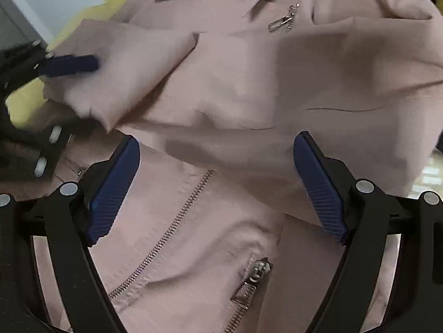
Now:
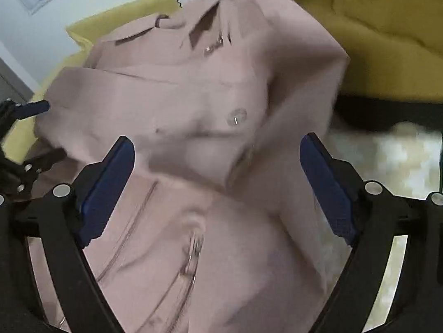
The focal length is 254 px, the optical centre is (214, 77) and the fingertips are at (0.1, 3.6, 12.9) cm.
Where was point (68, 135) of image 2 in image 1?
[87, 102]
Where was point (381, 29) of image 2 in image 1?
out of view
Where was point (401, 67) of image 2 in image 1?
out of view
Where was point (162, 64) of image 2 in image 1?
[214, 33]
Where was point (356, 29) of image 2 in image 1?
out of view
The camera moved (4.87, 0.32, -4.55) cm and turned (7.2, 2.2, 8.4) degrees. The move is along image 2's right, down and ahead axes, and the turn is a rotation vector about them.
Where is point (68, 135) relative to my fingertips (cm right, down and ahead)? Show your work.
Same point in image 1: (87, 102)
Lens distortion: too large to triangulate
Estimated depth ≈ 28.2 cm
Right of the camera ≈ -18.8 cm
Down from the camera ≈ 7.4 cm
Offset = (right, down, depth) - fingertips = (-18.8, 7.4, 28.2) - (0.1, 3.6, 12.9) = (-18.9, 3.8, 15.3) cm
Would closing now pinch that exact spot? no
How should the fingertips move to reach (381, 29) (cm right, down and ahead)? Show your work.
Same point in image 1: out of view, so can't triangulate
Estimated depth ≈ 13.5 cm
Right of the camera ≈ 10.7 cm
Down from the camera ≈ -3.1 cm
Offset = (right, down, depth) - fingertips = (10.7, -3.1, 13.5) - (0.1, 3.6, 12.9) = (10.6, -6.7, 0.6) cm
Would closing now pinch that exact spot? no
